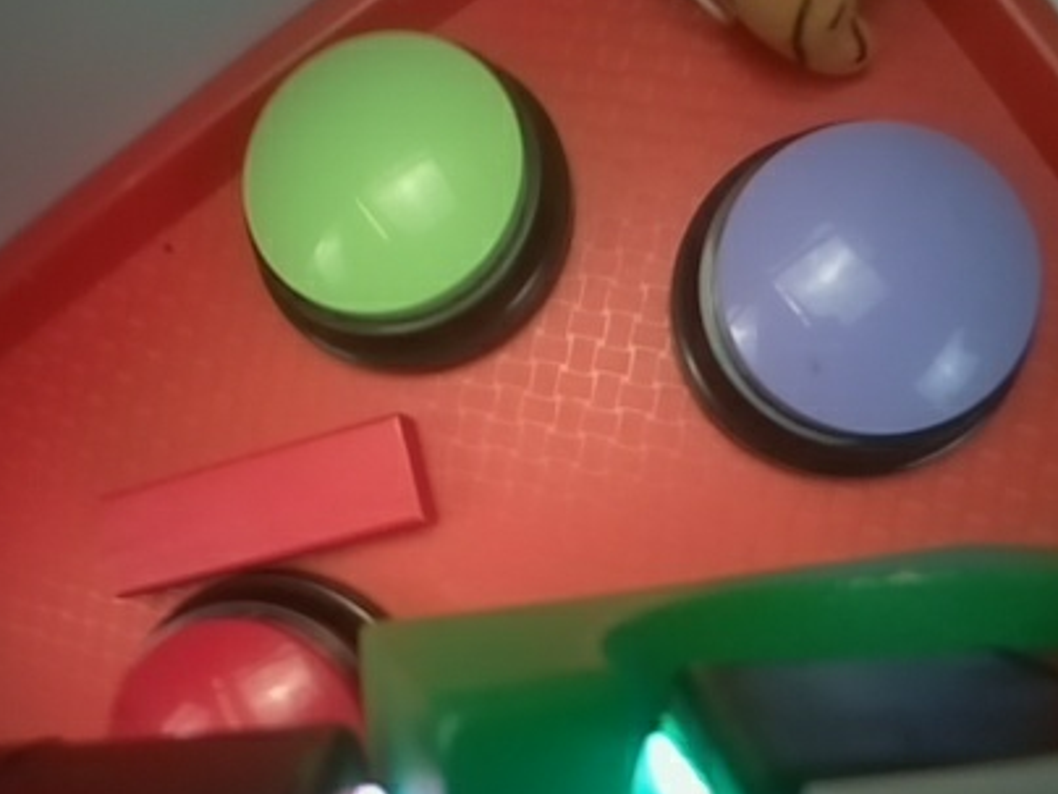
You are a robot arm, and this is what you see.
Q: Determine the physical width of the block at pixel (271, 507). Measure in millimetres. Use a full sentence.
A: Measured across, the block at pixel (271, 507) comes to 29 millimetres.
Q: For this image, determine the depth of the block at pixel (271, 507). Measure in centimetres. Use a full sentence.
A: The z-distance from the camera to the block at pixel (271, 507) is 23 centimetres.
